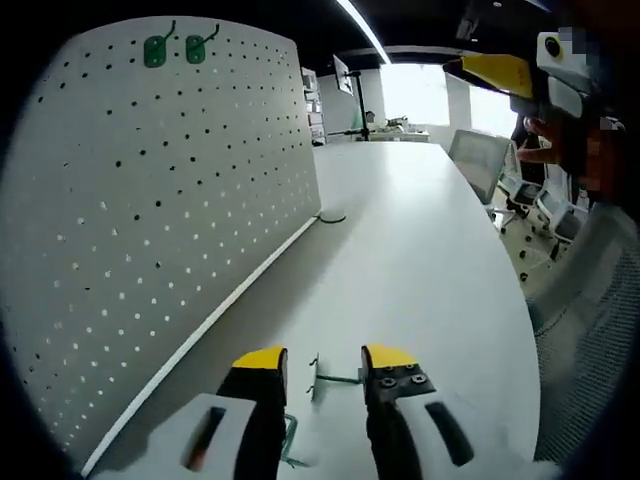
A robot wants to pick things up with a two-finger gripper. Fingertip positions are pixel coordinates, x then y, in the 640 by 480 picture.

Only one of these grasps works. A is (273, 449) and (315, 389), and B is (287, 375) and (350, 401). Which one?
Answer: B

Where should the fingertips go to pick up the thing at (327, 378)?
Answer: [[301, 407], [337, 357]]

